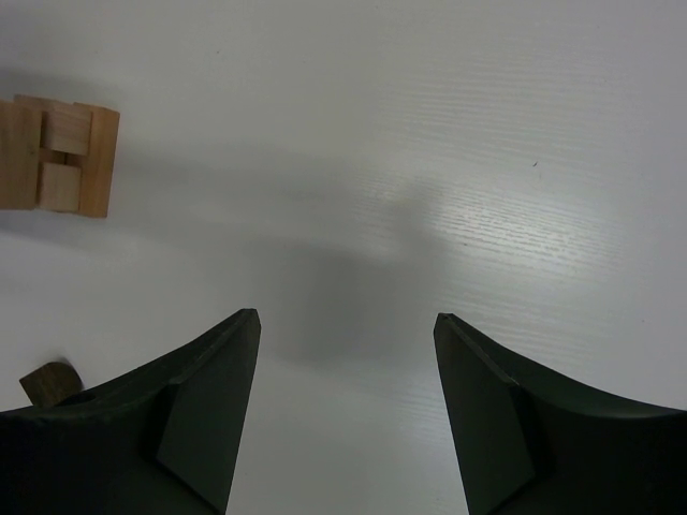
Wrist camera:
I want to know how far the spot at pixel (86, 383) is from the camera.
about 31.5 cm
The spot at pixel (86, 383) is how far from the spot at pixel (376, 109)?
about 28.9 cm
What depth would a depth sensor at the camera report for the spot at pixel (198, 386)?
about 9.0 cm
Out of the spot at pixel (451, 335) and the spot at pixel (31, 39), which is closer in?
the spot at pixel (451, 335)
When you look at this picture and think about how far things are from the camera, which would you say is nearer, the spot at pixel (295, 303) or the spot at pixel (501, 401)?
the spot at pixel (501, 401)
